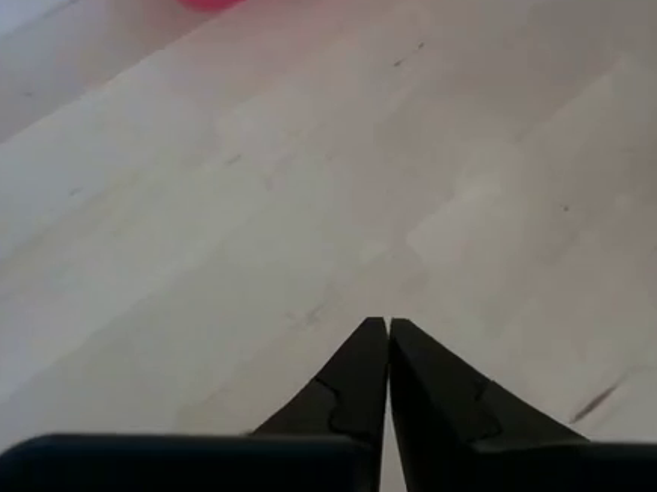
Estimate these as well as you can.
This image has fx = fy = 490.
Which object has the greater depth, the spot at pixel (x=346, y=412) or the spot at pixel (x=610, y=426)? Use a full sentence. Checking the spot at pixel (x=346, y=412) against the spot at pixel (x=610, y=426), the farther from the camera turns out to be the spot at pixel (x=610, y=426).
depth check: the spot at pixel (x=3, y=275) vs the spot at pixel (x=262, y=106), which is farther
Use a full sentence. Comparing the spot at pixel (x=262, y=106) and the spot at pixel (x=3, y=275), the more distant object is the spot at pixel (x=262, y=106).
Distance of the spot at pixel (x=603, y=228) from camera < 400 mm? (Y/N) Y
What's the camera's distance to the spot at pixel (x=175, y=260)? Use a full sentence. Looking through the camera, the spot at pixel (x=175, y=260) is about 198 mm away.
